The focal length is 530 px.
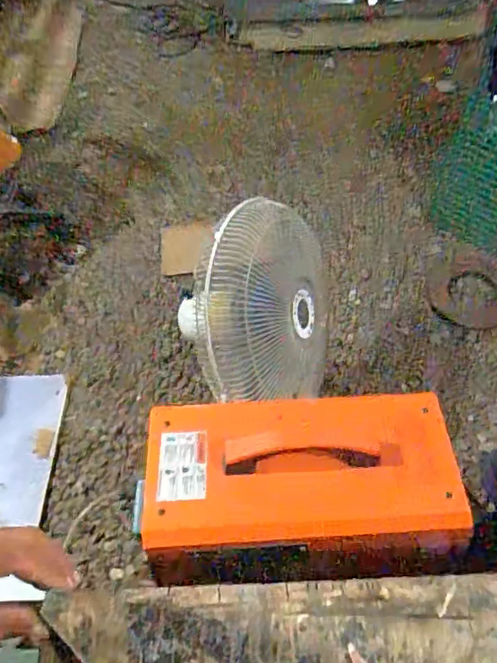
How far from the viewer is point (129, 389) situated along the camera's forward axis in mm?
1382

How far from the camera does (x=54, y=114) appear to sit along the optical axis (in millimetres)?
1671

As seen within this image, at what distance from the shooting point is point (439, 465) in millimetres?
653

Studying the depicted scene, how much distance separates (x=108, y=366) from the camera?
4.681 feet

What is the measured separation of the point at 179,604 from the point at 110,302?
1226 mm

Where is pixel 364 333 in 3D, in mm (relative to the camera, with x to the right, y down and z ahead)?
(326, 5, 1471)

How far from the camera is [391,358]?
144.5 centimetres

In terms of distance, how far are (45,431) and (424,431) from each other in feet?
3.268

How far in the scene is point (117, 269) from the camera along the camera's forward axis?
62.55 inches

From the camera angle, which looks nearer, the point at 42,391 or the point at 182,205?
the point at 42,391

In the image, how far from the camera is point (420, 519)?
63.3cm

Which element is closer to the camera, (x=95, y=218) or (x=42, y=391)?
(x=42, y=391)

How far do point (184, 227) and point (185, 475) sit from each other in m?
1.164

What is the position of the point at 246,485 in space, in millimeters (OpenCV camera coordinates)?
(-2, 190, 651)

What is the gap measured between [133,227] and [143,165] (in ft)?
0.721

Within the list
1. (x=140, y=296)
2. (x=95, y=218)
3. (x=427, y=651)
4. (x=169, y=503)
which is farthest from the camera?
(x=95, y=218)

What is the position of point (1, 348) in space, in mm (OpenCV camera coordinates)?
(-678, 47, 1479)

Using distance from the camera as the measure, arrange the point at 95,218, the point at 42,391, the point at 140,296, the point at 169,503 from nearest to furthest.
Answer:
the point at 169,503, the point at 42,391, the point at 140,296, the point at 95,218

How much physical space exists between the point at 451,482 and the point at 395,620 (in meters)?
0.313

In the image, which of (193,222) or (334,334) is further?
(193,222)

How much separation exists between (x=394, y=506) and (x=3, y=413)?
3.608ft

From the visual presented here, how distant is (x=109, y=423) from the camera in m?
1.336

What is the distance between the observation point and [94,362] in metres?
1.435
